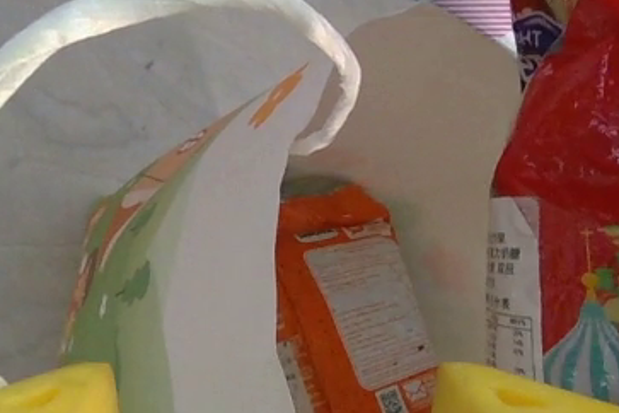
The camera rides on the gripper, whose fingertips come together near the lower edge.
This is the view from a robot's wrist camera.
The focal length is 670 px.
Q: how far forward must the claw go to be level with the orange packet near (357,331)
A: 14.3 cm
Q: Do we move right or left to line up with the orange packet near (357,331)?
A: right
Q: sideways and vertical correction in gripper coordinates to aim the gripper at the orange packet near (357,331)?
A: 3.5 cm to the right; 11.5 cm down
